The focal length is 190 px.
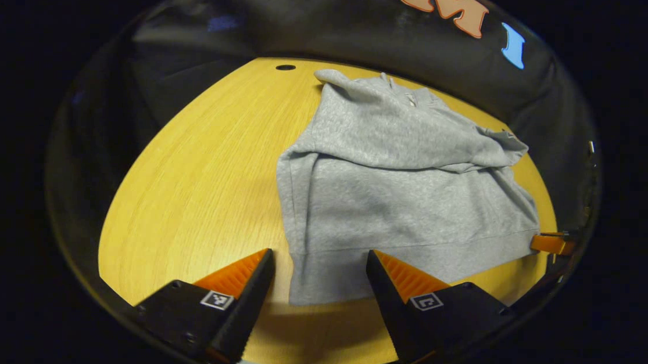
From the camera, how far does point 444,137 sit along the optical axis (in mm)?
191

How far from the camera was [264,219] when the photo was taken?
0.158 metres

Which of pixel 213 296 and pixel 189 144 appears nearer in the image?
pixel 213 296

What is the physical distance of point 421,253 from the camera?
14.8cm

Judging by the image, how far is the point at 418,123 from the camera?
191 mm

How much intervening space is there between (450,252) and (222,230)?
228 mm

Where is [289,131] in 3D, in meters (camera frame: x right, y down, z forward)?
(-0.045, -0.074, 0.228)

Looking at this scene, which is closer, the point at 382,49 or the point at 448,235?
the point at 448,235

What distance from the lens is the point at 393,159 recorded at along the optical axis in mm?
200

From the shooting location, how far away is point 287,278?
131mm

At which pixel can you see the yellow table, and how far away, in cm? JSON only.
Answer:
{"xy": [194, 189], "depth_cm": 16.2}

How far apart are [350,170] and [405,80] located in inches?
18.26

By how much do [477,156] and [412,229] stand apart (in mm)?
183

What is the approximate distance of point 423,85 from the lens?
17.76 inches

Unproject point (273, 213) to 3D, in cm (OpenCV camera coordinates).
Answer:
(-4.6, 3.3, 16.3)

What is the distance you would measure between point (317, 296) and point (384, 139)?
0.193 metres

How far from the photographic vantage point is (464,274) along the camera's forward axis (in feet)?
0.435

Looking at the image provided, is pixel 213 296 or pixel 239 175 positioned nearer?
pixel 213 296
